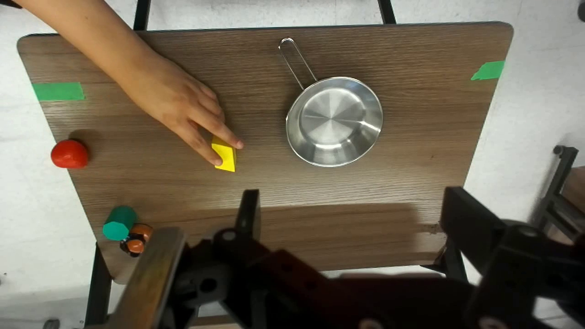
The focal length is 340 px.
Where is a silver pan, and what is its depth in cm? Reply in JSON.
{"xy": [332, 120], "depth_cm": 47.8}
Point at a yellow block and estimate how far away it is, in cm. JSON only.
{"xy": [227, 157], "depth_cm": 45.9}
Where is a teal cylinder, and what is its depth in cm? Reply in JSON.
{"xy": [120, 222], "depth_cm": 50.2}
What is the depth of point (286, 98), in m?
0.461
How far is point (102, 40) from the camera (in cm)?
34.8
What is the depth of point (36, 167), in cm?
123.9
